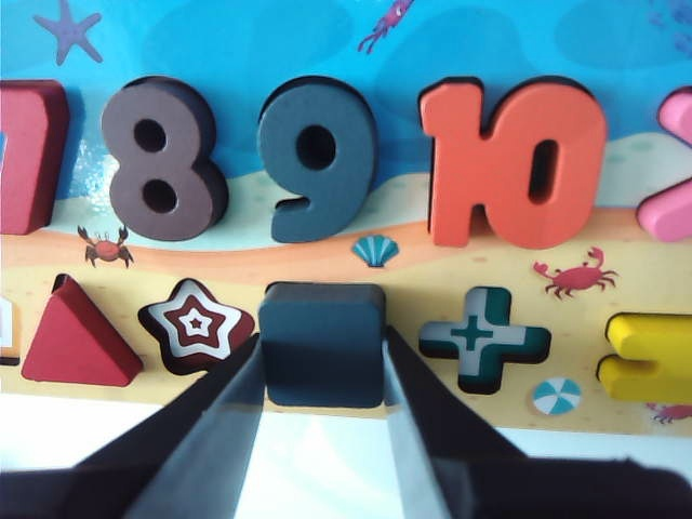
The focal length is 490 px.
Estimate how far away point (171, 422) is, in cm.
7.6
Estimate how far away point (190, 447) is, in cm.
7.2
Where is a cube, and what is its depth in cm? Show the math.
Pixel: (323, 344)
Endpoints: (322, 282), (322, 407)
Apparent span = 407 − 282 = 125 px
True span ≈ 3.2 cm
Distance = focal length × true span / apparent span = 490 × 3.2 / 125 = 12.5 cm
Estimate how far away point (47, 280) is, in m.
0.15
